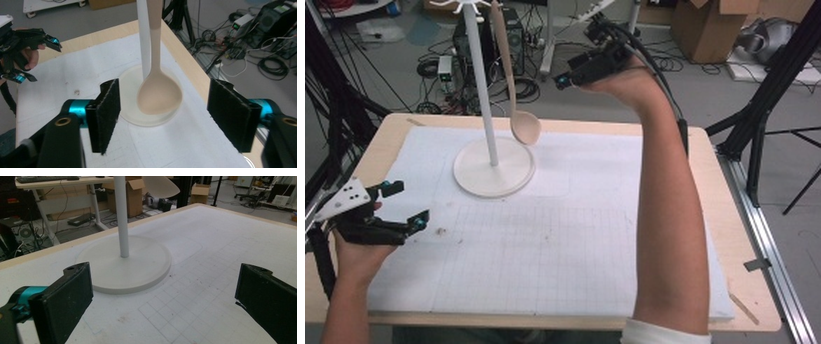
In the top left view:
<question>I need the actual distance from pixel (106, 156) to pixel (184, 71), not the on-screen one. Give it in inches. Round it.</question>
<answer>14 inches</answer>
<question>Report the depth value at pixel (106, 156). Give it in inches. Round it.</question>
<answer>15 inches</answer>
<question>Give me the range from the camera to pixel (210, 46). Give it in inches. Round it.</question>
<answer>58 inches</answer>
<question>In terms of depth, which comes first from the camera: pixel (186, 39) or pixel (120, 59)?</question>
<answer>Pixel (120, 59)</answer>
<question>Report the depth difference of pixel (209, 33) with respect to pixel (184, 71). Give it in inches. Round it.</question>
<answer>40 inches</answer>
<question>From pixel (209, 33), how far is pixel (186, 39) in inches? Round it.</question>
<answer>9 inches</answer>
<question>What's the camera's distance to pixel (136, 55) in inches? Round it.</question>
<answer>22 inches</answer>
<question>How far do you reckon pixel (136, 55) is from pixel (210, 46) in inches? Round it.</question>
<answer>45 inches</answer>
